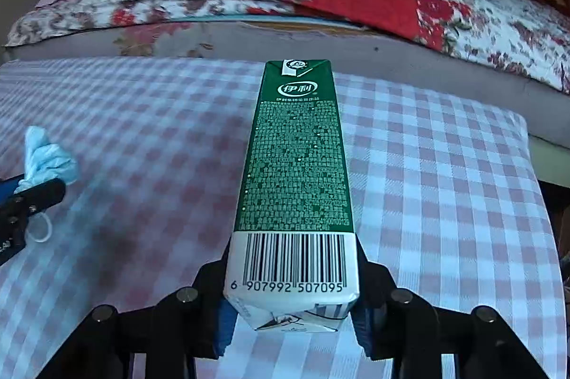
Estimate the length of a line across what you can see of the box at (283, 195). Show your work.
Real size ≈ 3.5 cm
Edges: (239, 195), (349, 195)
Size in the image = 349 - 239 = 110 px
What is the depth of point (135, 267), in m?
0.167
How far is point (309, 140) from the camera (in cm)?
10.9
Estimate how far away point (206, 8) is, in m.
0.372
